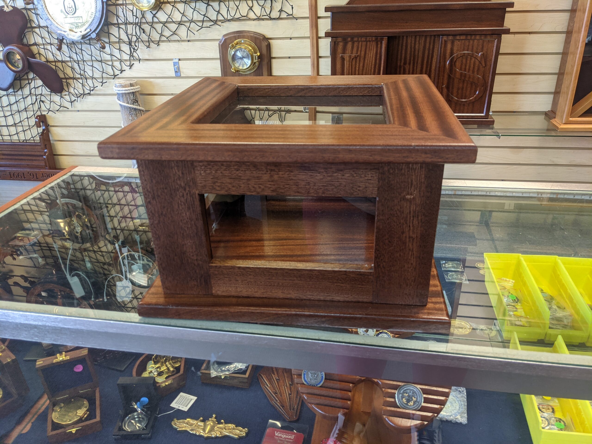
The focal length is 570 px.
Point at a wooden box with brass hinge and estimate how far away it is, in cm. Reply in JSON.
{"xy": [228, 379], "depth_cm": 72.9}
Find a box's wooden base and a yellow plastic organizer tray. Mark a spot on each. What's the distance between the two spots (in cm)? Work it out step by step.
Box's wooden base: at (301, 310), depth ≈ 60.0 cm
Yellow plastic organizer tray: at (526, 296), depth ≈ 67.3 cm
Gap across the image ≈ 26.5 cm
Depth gap = 67.3 - 60.0 = 7.3 cm
Distance = √(gap across the image² + depth gap²) = √(26.5² + 7.3²) = 27.5 cm
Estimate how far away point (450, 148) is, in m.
0.492
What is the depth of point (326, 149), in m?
0.508
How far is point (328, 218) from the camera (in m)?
0.692
